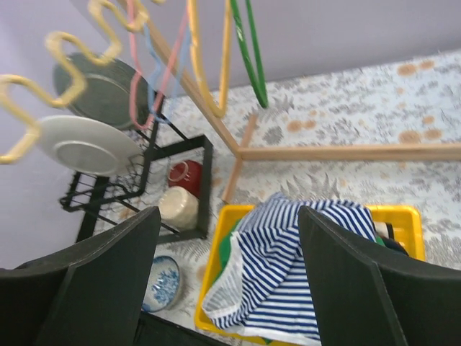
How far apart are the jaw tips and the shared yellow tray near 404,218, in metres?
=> around 0.430 metres
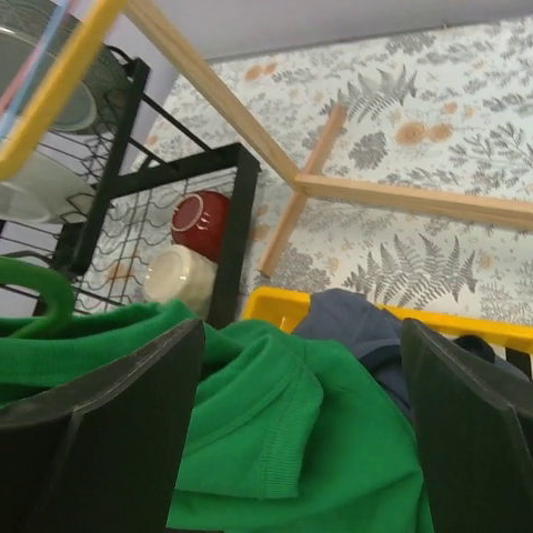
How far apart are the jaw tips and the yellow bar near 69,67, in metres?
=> around 0.196 metres
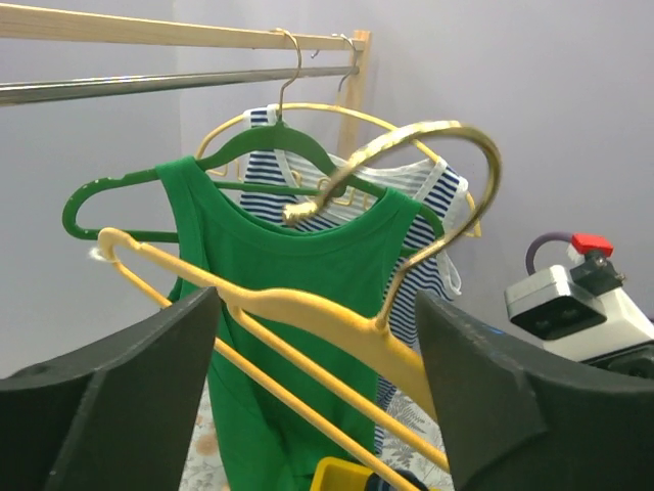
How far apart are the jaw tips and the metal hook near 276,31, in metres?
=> around 0.285 metres
